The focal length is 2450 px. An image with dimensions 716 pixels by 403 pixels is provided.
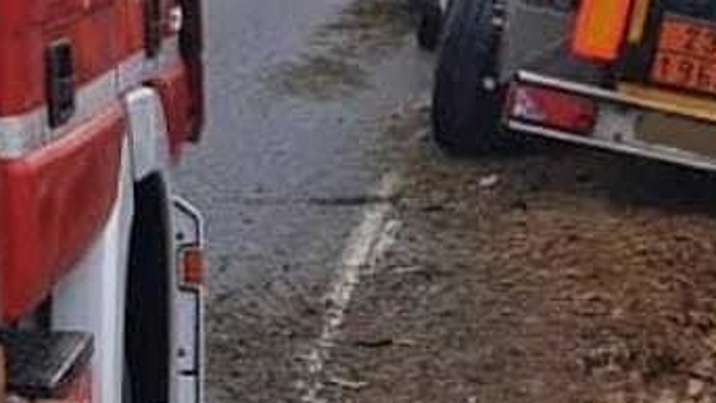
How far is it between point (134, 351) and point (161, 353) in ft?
0.20

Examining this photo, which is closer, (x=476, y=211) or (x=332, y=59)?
(x=476, y=211)

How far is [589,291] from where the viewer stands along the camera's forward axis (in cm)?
950

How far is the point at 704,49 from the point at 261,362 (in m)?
2.70

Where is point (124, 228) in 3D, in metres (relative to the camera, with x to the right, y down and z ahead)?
(-0.43, 0.05, 4.49)

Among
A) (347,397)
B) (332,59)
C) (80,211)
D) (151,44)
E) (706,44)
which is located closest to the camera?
(80,211)

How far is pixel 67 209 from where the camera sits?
395 cm

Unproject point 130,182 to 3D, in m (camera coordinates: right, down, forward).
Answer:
(-0.43, -0.04, 4.63)

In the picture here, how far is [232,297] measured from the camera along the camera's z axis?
944cm

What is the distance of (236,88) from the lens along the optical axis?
15528 mm

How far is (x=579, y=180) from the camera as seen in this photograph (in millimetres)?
11641

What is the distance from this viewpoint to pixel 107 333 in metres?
4.25

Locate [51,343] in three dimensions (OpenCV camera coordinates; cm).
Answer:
(-51, 24, 407)

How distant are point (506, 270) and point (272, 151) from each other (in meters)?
3.27

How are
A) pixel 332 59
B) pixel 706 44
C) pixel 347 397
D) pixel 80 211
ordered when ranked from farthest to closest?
1. pixel 332 59
2. pixel 706 44
3. pixel 347 397
4. pixel 80 211

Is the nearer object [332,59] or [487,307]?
[487,307]

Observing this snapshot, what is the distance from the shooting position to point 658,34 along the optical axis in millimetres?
10179

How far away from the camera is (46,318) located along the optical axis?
13.6 feet

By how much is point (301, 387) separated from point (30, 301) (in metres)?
4.48

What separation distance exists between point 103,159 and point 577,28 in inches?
243

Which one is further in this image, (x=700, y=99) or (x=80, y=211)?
(x=700, y=99)

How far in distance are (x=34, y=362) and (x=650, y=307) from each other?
5.47 m

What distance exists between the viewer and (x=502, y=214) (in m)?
11.1
